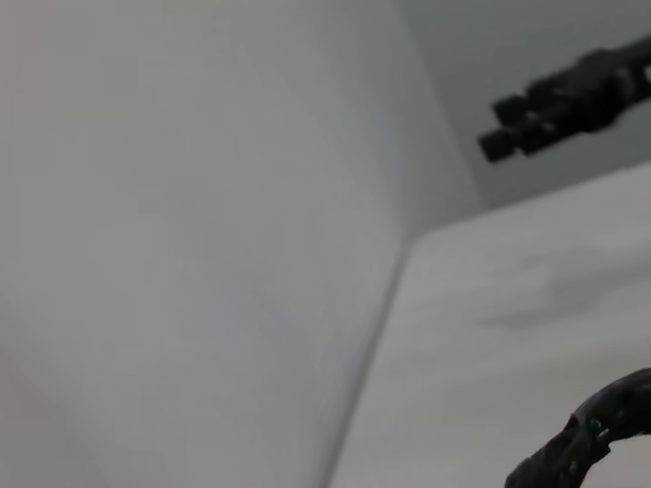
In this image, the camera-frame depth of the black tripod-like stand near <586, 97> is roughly 50.6 cm.
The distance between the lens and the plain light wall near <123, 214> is 42.8 cm.
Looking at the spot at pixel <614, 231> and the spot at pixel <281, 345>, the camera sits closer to the spot at pixel <281, 345>.
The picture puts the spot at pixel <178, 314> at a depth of 45.2 cm.
